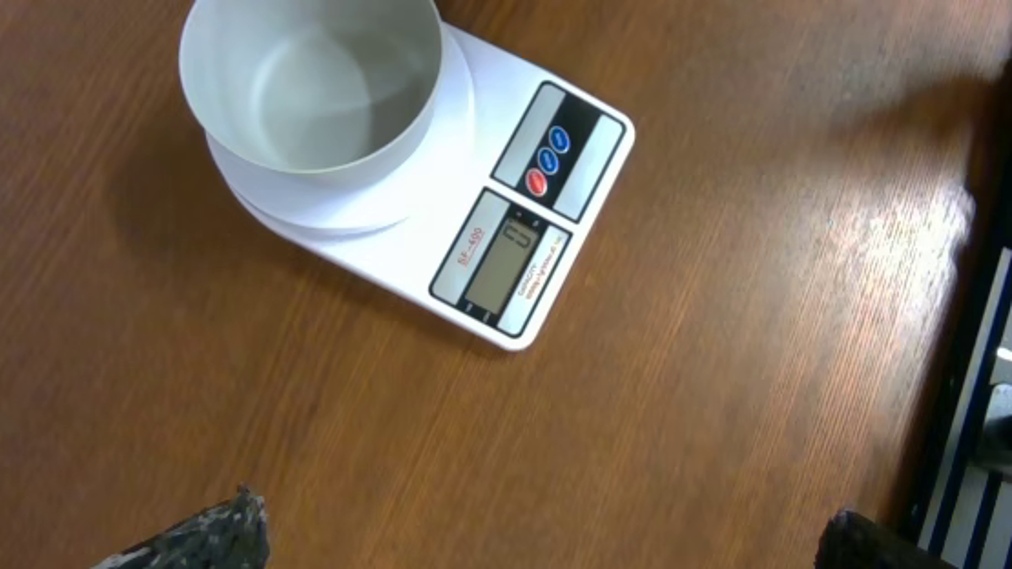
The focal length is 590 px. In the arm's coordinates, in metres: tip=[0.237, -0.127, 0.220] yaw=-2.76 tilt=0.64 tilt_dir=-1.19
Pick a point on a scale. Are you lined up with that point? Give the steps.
Scale: pixel (464, 230)
Where the gripper would land if lowered vertically: (547, 470)
Error right in the image ~ -0.047 m
Error up in the image ~ 0.128 m
Image right, in the arm's axes = (cos(yaw), sin(yaw)) = (cos(-2.76), sin(-2.76)) = (-0.928, -0.372)
Image up, in the arm's axes = (-sin(yaw), cos(yaw)) = (0.372, -0.928)
Move = error right * image right + error up * image up = -0.047 * (-0.928, -0.372) + 0.128 * (0.372, -0.928) = (0.091, -0.101) m
Target = tip + move = (0.237, -0.127) + (0.091, -0.101) = (0.328, -0.228) m
Distance to move = sqrt(0.091**2 + (-0.101)**2) = 0.136 m
Lined up (within 0.02 m)? 0.136 >= 0.02, so no
